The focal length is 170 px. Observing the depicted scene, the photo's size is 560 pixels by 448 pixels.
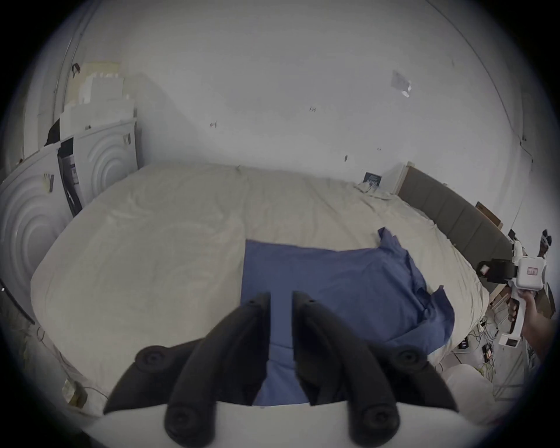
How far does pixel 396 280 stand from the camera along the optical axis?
1.337ft

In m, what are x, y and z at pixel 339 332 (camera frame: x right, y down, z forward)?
(0.027, 0.048, 0.061)

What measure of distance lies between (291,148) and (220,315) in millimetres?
1080

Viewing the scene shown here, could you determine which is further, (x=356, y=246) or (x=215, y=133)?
(x=215, y=133)

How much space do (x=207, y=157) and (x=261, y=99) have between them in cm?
54.6

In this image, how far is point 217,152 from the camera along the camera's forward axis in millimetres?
1045

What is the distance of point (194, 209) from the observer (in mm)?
522

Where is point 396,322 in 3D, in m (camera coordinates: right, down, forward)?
(0.290, 0.243, 0.299)

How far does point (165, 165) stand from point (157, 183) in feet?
1.015

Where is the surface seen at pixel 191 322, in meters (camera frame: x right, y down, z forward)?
(-0.165, 0.183, 0.246)

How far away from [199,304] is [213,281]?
0.062 metres

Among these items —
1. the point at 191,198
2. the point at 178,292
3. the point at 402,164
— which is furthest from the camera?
the point at 402,164

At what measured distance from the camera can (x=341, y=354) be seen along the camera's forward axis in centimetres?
4.7

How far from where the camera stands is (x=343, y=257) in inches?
18.04

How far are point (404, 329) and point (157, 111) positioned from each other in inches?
67.08

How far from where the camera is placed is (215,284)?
0.325 meters

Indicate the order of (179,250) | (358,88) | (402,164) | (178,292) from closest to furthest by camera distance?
1. (178,292)
2. (179,250)
3. (358,88)
4. (402,164)

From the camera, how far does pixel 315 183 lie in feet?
3.198

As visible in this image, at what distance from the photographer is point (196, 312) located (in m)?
0.264

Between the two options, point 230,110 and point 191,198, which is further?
point 230,110

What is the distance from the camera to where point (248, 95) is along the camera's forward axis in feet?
2.770

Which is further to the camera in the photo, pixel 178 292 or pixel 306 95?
pixel 306 95

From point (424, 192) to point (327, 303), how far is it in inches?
47.25
